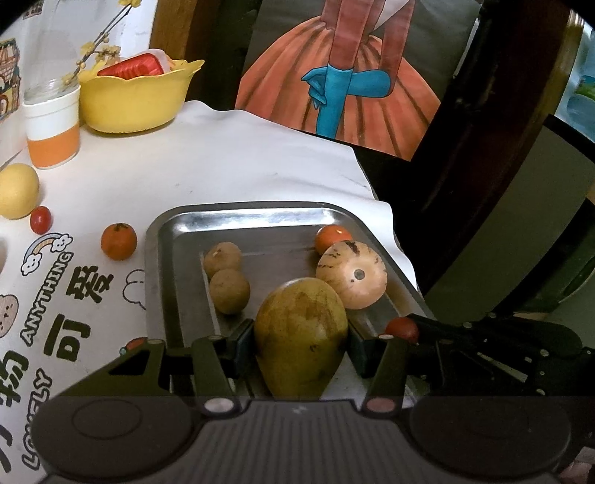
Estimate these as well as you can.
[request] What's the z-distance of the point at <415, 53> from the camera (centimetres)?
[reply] 58.1 cm
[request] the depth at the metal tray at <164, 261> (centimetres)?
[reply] 18.9 cm
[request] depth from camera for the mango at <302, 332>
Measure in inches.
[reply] 4.8 in
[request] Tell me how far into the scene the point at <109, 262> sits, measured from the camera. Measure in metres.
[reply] 0.178 m
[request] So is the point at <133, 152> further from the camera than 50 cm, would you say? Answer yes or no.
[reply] no
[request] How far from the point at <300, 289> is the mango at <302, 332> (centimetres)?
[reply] 2.3 cm
